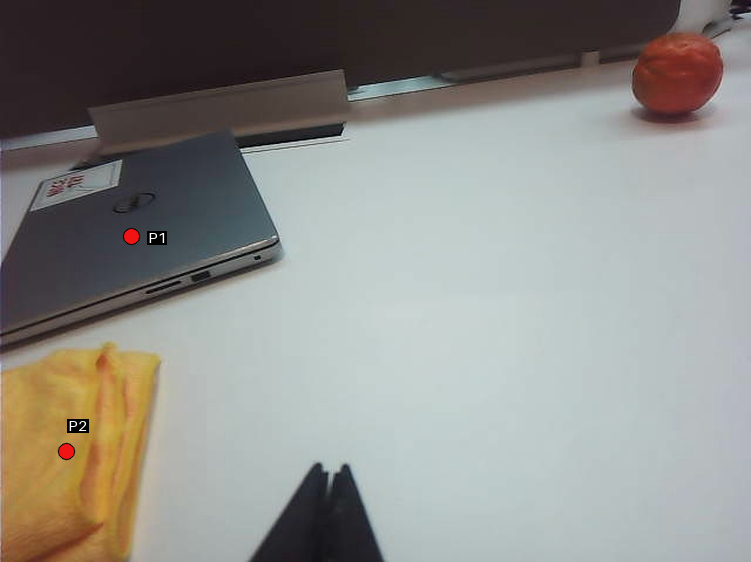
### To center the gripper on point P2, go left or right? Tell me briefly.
Left for point P2.

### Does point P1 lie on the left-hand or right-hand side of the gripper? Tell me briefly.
My answer: left.

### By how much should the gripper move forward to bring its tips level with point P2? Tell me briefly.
Roughly 4.6 inches ahead of the tips.

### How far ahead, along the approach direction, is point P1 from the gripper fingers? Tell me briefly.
Looks like 13.7 inches.

